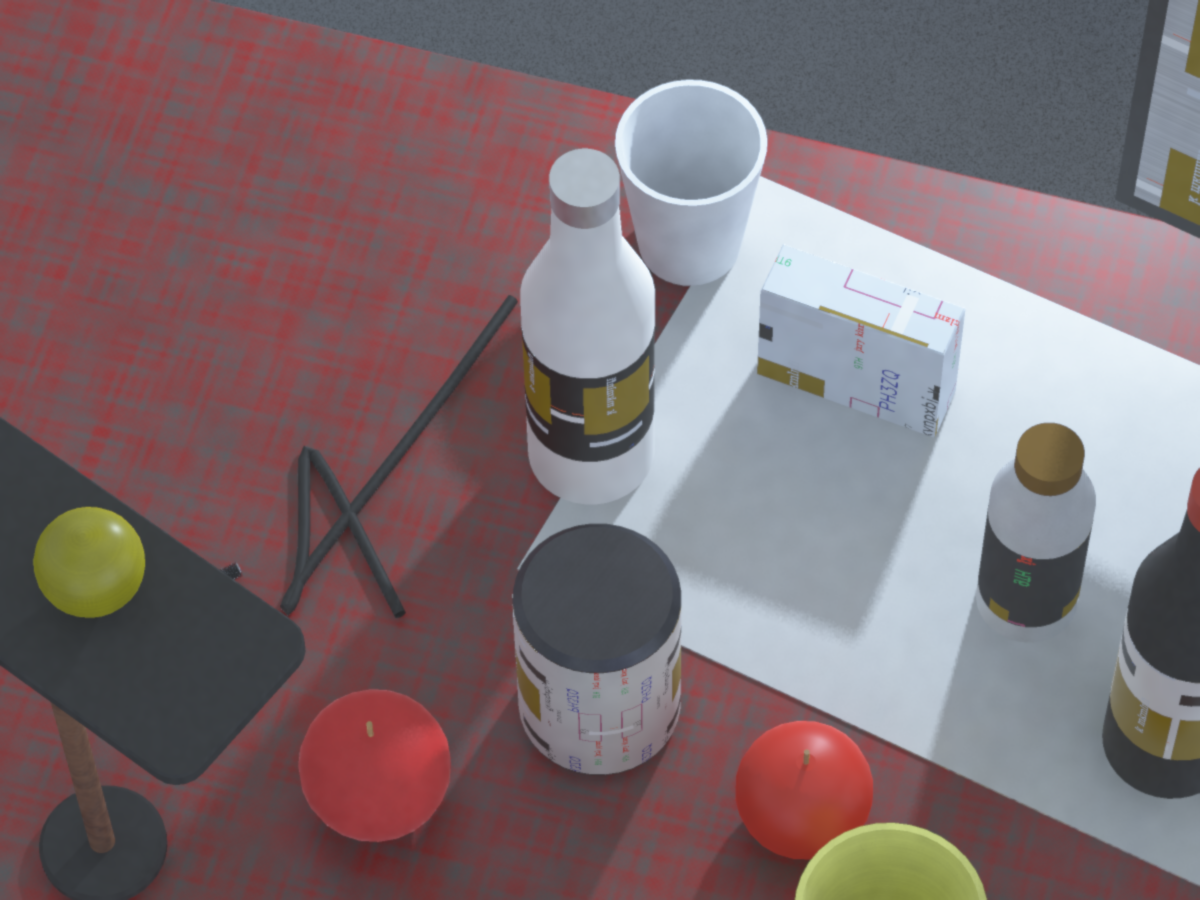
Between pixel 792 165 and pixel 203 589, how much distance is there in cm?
53.6

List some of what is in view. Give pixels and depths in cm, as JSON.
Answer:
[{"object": "ball", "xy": [89, 562], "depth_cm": 159.7}, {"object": "can", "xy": [598, 648], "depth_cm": 181.0}]

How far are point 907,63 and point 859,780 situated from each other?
1.475 meters

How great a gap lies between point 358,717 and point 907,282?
37.2 cm

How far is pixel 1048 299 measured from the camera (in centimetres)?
202.7

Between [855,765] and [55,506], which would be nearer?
[55,506]

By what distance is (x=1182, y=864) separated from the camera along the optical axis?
187.4cm

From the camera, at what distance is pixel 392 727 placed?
1846 millimetres

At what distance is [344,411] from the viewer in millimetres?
1999

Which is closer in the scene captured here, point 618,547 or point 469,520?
point 618,547

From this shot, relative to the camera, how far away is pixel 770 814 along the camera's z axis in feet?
6.037

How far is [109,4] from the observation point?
2.122 meters

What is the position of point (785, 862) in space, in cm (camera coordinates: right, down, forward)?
(8.3, 18.5, 187.8)

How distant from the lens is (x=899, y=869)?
182.3cm

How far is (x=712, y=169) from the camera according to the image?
2.029 metres

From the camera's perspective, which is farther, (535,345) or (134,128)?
(134,128)

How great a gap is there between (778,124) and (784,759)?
4.697 ft

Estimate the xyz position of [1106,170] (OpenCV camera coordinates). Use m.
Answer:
(0.387, -0.214, 3.195)
